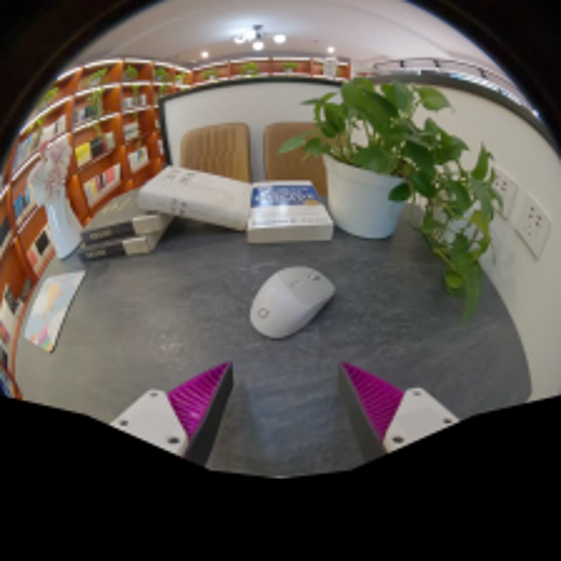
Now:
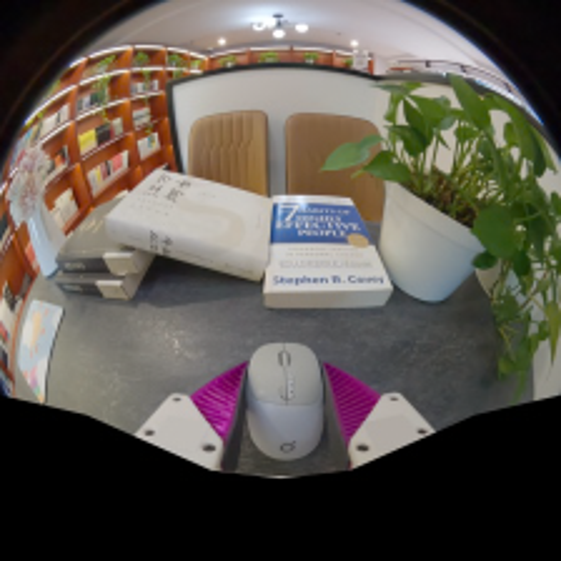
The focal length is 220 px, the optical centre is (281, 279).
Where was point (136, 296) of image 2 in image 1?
[155, 249]
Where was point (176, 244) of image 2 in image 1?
[190, 206]
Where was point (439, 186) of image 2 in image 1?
[358, 155]
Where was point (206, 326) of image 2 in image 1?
[208, 257]
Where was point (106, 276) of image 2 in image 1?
[131, 237]
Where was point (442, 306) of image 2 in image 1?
[380, 241]
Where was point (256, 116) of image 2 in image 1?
[239, 128]
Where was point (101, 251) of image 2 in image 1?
[129, 218]
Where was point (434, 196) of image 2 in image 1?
[355, 162]
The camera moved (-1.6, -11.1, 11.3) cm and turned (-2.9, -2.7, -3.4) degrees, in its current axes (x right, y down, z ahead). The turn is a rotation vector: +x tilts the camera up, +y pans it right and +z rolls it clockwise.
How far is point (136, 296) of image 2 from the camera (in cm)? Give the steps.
In image 1: (155, 249)
Lens distortion: too large to triangulate
Estimated depth ≈ 25.1 cm
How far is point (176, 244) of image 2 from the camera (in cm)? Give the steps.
In image 1: (190, 206)
Lens distortion: too large to triangulate
Estimated depth ≈ 21.9 cm
